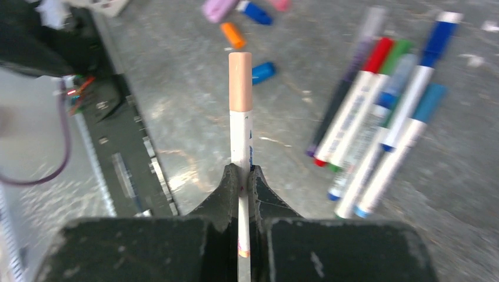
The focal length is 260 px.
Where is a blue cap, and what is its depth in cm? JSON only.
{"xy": [433, 94], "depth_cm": 19.4}
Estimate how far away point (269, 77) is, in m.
0.26
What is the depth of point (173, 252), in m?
0.03
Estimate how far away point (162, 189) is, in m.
0.34
